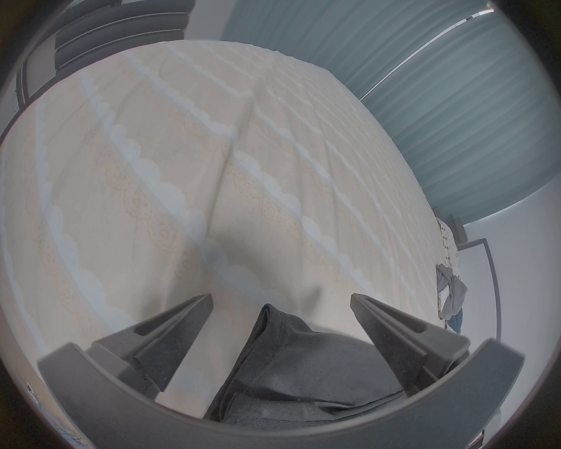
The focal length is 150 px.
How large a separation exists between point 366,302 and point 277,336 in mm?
62

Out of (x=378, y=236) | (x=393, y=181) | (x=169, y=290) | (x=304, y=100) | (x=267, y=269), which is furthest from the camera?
(x=393, y=181)

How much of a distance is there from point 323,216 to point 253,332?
12.6 centimetres

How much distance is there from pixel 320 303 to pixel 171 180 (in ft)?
0.52

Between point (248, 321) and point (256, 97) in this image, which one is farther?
point (256, 97)

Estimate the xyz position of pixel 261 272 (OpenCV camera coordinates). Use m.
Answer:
(-0.013, 0.035, 0.107)

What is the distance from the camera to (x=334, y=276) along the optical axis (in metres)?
0.14

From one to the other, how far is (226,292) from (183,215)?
5.8 cm

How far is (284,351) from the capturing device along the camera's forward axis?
0.282ft

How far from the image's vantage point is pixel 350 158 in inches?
9.87

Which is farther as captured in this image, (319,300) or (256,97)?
(256,97)

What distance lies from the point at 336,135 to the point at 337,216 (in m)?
0.19

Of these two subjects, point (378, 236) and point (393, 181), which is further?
point (393, 181)

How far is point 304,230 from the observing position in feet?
0.46

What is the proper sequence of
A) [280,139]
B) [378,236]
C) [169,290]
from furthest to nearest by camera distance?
1. [378,236]
2. [280,139]
3. [169,290]

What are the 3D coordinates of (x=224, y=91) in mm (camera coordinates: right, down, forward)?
(-74, -179, 155)

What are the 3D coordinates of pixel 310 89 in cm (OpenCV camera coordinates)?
(8.2, -35.6, 31.3)

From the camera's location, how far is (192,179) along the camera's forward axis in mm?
101

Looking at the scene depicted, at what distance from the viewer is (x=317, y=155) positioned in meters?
0.19

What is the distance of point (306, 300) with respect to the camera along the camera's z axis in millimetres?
118

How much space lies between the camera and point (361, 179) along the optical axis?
0.24 metres

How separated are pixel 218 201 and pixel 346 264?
14.3 cm

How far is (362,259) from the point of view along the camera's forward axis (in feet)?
0.57
